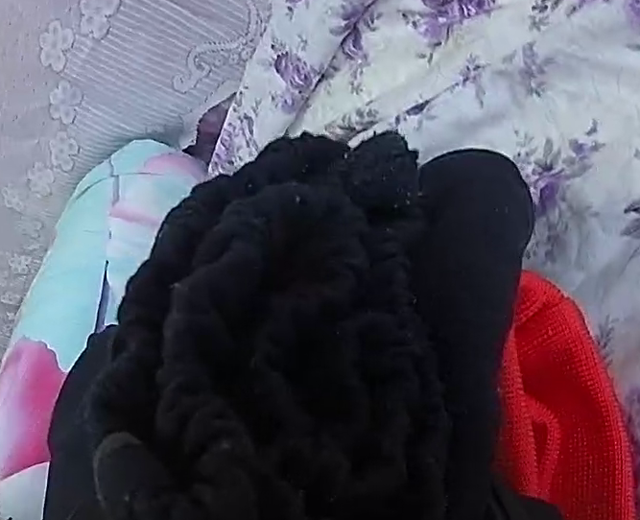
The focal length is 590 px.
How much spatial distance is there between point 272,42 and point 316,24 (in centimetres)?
4.8

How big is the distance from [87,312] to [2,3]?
301mm

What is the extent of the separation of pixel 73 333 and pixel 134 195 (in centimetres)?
14.3

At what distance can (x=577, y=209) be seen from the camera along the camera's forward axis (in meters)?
0.175

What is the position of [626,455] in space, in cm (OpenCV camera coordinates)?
(6.7, 4.2, 11.2)

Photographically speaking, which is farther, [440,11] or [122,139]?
[122,139]

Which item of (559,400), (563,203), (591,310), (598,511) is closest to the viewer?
(598,511)

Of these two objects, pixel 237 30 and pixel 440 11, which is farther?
pixel 237 30

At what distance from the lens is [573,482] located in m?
0.119

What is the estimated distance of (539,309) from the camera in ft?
0.458

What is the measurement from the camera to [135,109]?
0.528 meters

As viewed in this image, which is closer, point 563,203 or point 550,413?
point 550,413

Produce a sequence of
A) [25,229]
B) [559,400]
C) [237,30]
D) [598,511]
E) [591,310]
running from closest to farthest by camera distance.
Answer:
1. [598,511]
2. [559,400]
3. [591,310]
4. [237,30]
5. [25,229]

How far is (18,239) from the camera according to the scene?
70.8cm

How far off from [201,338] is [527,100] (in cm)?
17.2

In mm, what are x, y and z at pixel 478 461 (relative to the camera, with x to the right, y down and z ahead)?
(27, 35, 95)

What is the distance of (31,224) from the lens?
0.674 meters

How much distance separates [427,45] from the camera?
26.9 centimetres

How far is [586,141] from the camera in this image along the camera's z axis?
18.5 centimetres

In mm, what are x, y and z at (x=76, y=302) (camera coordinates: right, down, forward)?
(-196, 33, 448)

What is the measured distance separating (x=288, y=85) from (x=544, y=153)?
0.639ft

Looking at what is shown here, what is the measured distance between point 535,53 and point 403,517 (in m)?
0.189

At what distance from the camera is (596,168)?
17.6 cm
